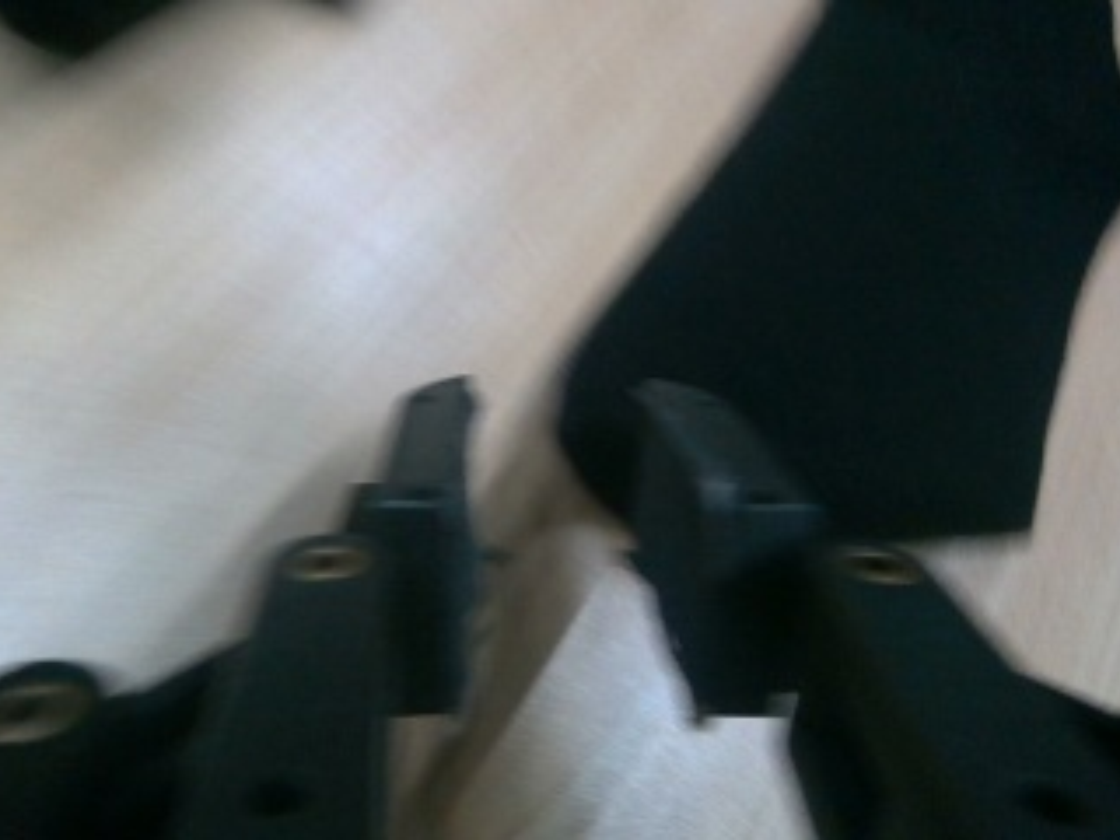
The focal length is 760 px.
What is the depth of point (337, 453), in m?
0.12
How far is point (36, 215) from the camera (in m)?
0.13
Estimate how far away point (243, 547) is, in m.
0.12
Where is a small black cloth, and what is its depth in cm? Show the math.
Pixel: (848, 295)
Endpoints: (705, 190), (1063, 341)
Span in pixels = √((1063 - 705)² + (341 - 190)²) = 389 px
Real span ≈ 8.2 cm
Distance = focal length × real span / span in pixels = 760 × 8.2 / 389 = 16.0 cm
